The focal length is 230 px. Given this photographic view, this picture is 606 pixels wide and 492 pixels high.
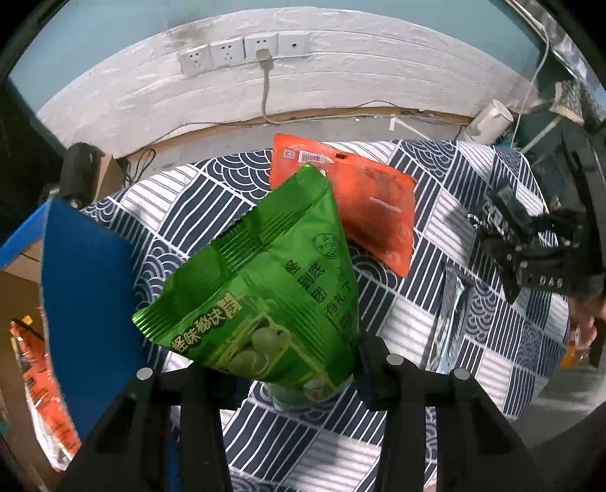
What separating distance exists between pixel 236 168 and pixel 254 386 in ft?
0.636

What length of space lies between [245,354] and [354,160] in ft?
0.642

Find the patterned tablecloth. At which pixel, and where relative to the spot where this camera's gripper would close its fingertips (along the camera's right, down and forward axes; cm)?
(189,197), offset (-10.4, -8.8, 6.3)

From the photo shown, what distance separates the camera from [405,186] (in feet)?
0.698

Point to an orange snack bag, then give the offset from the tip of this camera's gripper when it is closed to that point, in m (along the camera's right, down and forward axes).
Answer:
(363, 200), offset (0.053, -0.081, 0.061)

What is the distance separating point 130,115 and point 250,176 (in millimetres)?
637

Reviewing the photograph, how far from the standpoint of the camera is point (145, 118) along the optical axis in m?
0.501

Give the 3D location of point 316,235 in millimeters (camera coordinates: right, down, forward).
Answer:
(5, -6, 77)

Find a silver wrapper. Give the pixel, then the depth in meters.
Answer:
(452,302), 0.187 meters

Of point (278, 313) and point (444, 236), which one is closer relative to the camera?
point (278, 313)

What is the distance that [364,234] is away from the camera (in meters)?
0.192

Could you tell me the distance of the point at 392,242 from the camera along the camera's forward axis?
0.655 ft

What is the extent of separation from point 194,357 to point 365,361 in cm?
6.2

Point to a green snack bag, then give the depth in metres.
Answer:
(273, 280), 0.070 metres

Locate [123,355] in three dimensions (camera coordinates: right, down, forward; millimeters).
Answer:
(-142, 80, 132)

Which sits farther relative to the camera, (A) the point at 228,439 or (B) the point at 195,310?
(A) the point at 228,439

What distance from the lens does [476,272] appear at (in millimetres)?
225

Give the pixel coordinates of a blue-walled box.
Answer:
[83,287]

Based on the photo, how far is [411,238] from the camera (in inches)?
8.15

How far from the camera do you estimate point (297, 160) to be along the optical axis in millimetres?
198

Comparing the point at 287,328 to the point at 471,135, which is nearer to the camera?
the point at 287,328

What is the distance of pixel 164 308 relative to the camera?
5.9 cm
